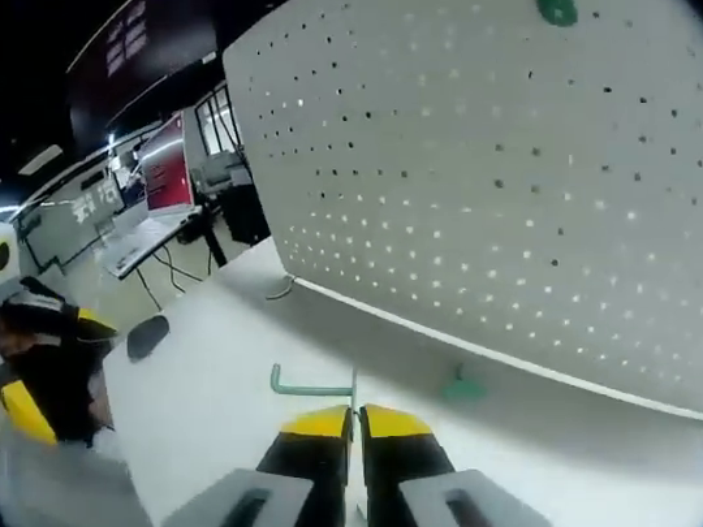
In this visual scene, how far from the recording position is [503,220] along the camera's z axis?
0.18m

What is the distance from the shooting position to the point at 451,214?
206mm

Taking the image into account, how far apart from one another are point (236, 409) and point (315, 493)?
0.26 meters

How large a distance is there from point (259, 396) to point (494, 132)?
1.058ft

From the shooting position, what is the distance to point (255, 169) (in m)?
0.35

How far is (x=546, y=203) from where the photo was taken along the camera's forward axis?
0.491 feet

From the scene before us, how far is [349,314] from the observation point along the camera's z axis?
1.160ft

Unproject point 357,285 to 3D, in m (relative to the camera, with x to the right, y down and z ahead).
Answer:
(0.007, 0.027, 0.339)

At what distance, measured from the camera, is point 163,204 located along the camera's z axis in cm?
64.4

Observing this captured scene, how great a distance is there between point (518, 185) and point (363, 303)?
23.9cm

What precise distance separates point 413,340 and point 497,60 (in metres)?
0.28

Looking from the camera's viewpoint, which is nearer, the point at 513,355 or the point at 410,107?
the point at 410,107

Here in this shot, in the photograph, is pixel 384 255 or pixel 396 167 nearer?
pixel 396 167

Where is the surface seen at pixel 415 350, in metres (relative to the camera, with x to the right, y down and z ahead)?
(0.070, 0.094, 0.283)

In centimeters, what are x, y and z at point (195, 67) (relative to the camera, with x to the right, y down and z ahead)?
(-30.7, -39.6, 37.7)

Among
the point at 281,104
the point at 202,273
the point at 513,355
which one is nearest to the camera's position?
the point at 513,355

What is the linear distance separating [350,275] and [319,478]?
0.28m

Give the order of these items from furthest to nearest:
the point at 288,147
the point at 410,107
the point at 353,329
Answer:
the point at 353,329
the point at 288,147
the point at 410,107

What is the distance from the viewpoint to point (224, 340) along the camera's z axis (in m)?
0.35

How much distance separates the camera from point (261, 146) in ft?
1.03

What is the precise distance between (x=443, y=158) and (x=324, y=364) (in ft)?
0.78

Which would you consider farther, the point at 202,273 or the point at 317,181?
the point at 202,273

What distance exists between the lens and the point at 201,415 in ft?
0.80
